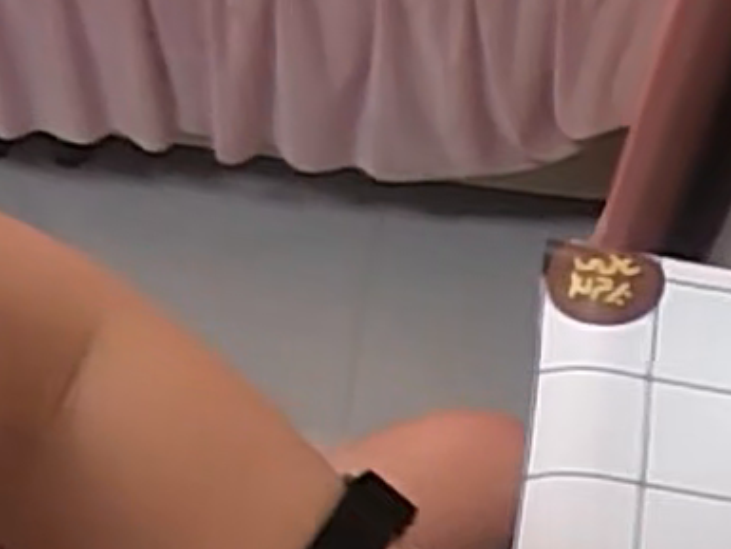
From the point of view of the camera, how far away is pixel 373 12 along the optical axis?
1.103 m

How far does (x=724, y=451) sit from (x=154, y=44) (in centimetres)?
80.0

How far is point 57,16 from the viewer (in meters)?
1.201

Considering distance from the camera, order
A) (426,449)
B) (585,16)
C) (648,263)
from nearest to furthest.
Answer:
(648,263)
(426,449)
(585,16)

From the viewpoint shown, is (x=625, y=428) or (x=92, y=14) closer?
(x=625, y=428)

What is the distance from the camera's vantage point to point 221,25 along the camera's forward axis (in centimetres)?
116.0

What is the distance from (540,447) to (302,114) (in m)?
0.734

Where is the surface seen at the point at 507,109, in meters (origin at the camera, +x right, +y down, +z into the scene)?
(0.124, -0.143, 1.162)

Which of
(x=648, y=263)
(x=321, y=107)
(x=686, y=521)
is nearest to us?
(x=686, y=521)

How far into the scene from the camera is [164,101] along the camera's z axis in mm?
1256

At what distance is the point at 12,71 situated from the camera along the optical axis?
126.5cm

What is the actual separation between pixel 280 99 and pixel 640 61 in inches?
12.82

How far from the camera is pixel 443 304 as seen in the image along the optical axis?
1.420 m

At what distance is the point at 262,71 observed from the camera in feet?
3.920

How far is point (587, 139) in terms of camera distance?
46.00 inches

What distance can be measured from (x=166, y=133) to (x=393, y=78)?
249 mm

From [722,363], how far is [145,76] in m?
0.803

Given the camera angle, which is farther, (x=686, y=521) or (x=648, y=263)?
(x=648, y=263)

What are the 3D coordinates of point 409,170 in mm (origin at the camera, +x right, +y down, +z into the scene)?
(41, -98, 1253)

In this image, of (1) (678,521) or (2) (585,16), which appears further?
(2) (585,16)

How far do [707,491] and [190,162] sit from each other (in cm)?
102.5

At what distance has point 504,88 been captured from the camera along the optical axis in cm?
114.3

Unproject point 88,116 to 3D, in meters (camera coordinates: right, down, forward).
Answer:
(-0.265, -0.151, 1.291)
